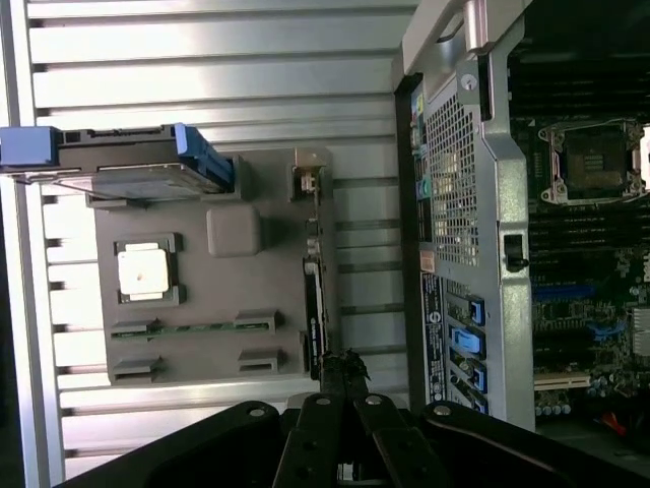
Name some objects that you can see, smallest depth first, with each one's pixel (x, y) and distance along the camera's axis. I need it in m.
1. silver computer case: [459, 51]; 0.235 m
2. black motherboard: [589, 200]; 0.362 m

